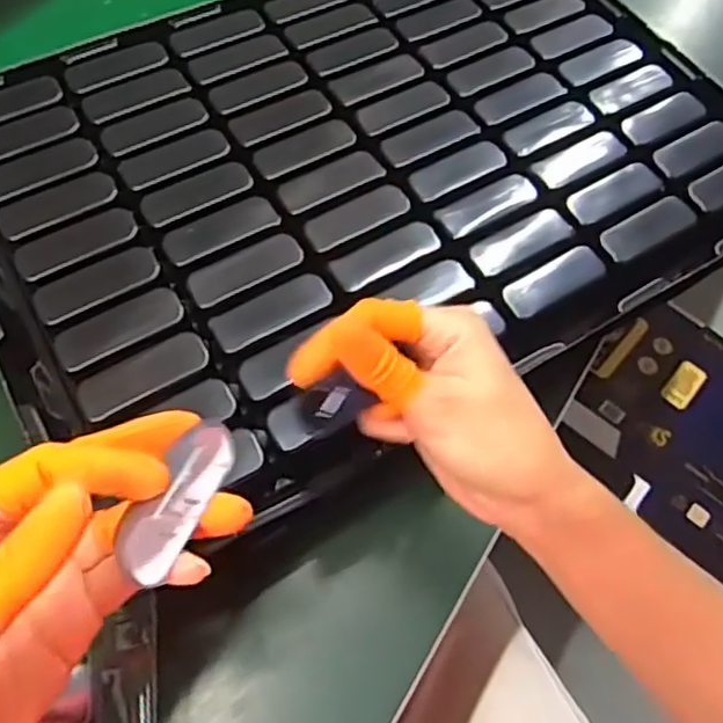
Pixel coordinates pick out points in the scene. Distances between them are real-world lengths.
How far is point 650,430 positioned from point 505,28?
0.686 meters

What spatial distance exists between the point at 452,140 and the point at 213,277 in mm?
172

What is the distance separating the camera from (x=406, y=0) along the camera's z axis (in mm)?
513

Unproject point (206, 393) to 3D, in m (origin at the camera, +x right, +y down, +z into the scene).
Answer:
(-0.076, 0.015, 0.366)

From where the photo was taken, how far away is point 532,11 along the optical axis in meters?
0.503

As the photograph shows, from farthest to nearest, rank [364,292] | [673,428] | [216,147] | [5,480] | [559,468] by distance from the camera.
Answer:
[673,428]
[216,147]
[364,292]
[559,468]
[5,480]

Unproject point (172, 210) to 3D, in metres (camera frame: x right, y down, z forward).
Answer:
(-0.109, -0.088, 0.421)

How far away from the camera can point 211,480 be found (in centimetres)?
27.9

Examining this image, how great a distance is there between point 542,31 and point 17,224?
0.364 metres

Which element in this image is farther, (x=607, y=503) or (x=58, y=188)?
(x=58, y=188)

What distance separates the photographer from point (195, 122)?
45.4 centimetres

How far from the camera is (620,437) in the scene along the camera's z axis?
101.7 cm

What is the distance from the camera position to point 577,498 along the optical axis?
302mm

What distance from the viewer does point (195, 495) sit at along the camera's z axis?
27.5cm

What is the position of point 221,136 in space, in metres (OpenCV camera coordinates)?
(-0.086, -0.140, 0.446)

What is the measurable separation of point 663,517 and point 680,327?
30.1 centimetres

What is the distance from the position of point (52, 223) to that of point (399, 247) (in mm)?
195

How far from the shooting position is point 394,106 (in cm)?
46.0

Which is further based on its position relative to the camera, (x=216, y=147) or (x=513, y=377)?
(x=216, y=147)

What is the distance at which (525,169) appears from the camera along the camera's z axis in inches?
17.16

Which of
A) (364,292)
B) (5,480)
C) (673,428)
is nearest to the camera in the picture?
(5,480)

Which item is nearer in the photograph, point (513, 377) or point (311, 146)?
point (513, 377)

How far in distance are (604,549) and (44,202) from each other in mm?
347
